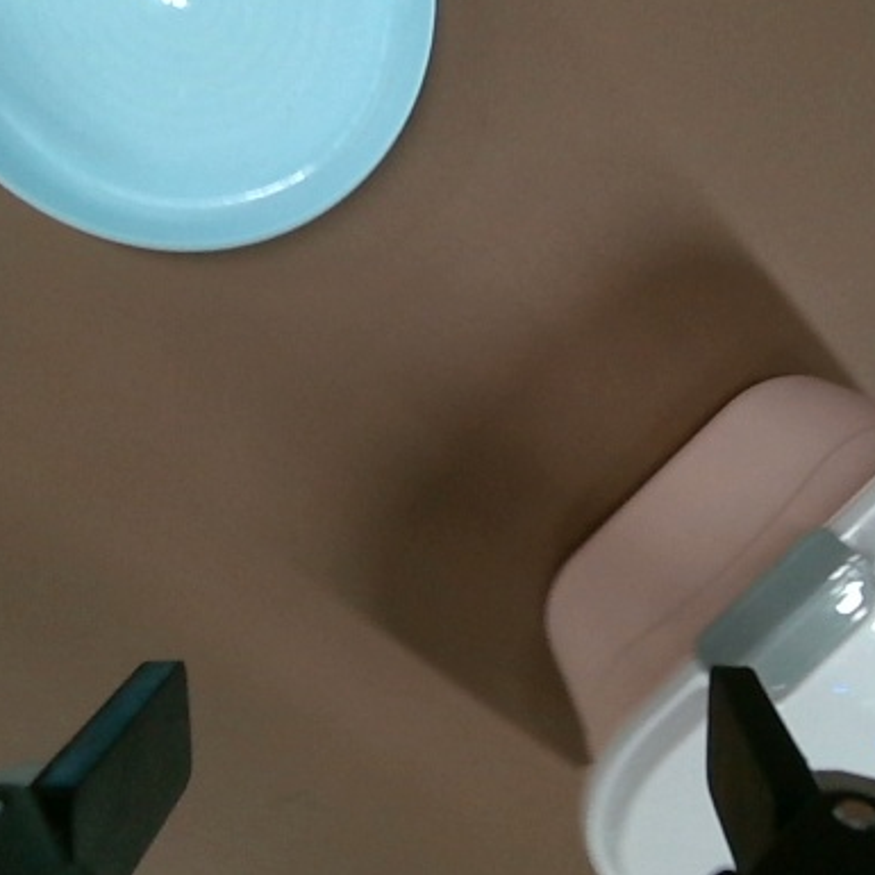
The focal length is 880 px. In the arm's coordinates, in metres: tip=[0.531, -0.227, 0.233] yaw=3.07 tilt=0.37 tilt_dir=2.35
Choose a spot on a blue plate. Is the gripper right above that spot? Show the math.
Blue plate: pixel (164, 23)
Where the gripper would land: (324, 357)
Gap right in the image ≈ -0.048 m
Gap up in the image ≈ 0.135 m
Image right, in the arm's axes = (cos(yaw), sin(yaw)) = (cos(3.07), sin(3.07)) = (-0.997, 0.072)
Image up, in the arm's axes = (-sin(yaw), cos(yaw)) = (-0.072, -0.997)
Move = gap right × image right + gap up × image up = -0.048 × (-0.997, 0.072) + 0.135 × (-0.072, -0.997) = (0.038, -0.138) m
Target = tip + move = (0.531, -0.227) + (0.038, -0.138) = (0.569, -0.365) m
Length of the move = √(0.038² + (-0.138)²) = 0.143 m
Lined up (within 0.02 m)? 0.143 ≥ 0.02, so no
